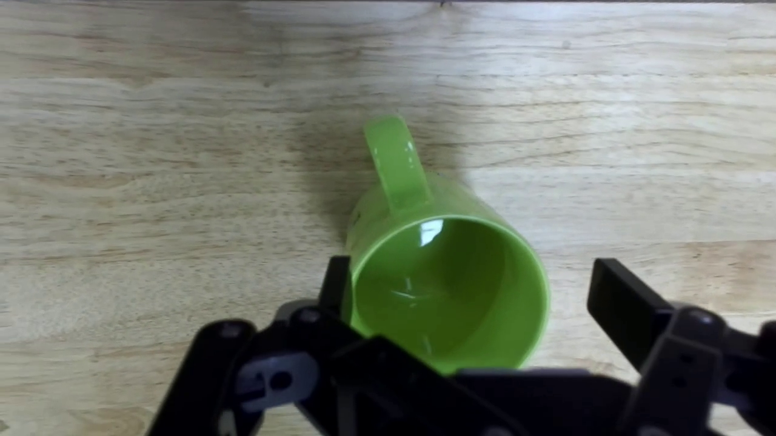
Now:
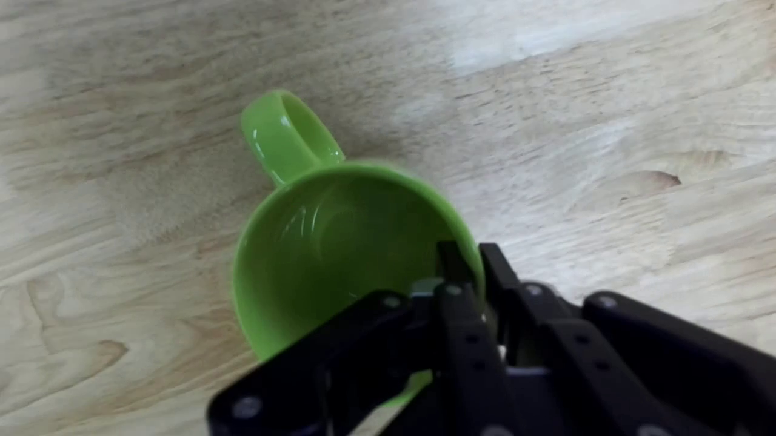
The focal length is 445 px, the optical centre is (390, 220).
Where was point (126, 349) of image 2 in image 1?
[7, 426]
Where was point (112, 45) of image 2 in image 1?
[21, 137]
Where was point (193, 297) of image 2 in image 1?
[83, 394]
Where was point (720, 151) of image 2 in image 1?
[612, 363]
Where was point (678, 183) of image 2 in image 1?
hidden
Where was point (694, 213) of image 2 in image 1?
hidden
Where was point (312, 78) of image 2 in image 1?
[245, 221]
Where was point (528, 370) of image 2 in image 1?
on the gripper
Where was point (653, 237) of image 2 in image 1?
hidden
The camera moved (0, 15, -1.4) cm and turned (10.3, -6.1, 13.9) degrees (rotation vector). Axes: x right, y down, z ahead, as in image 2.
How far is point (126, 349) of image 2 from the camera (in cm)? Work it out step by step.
In image 1: (7, 426)
Lens distortion: small
With the camera's turn undone = (7, 426) rotated by (-10.3, 6.1, -13.9) degrees = (113, 599)
Parallax in y = 599 - 349 = 250 px
Pixels from centre = 599 - 220 = 379 px
Depth = (focal length * move down - pixels from centre * move ahead) / parallax = (445 * 15 - 379 * (-1.4)) / 250 = (6675 - (-530.6)) / 250 = 7205.6 / 250 = 28.8 cm
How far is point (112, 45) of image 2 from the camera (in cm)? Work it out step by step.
In image 1: (21, 137)
Lens distortion: small
With the camera's turn undone = (21, 137) rotated by (-10.3, 6.1, -13.9) degrees = (95, 299)
Parallax in y = 299 - 45 = 254 px
Pixels from centre = 299 - 220 = 79 px
Depth = (focal length * move down - pixels from centre * move ahead) / parallax = (445 * 15 - 79 * (-1.4)) / 254 = (6675 - (-110.6)) / 254 = 6785.6 / 254 = 26.7 cm
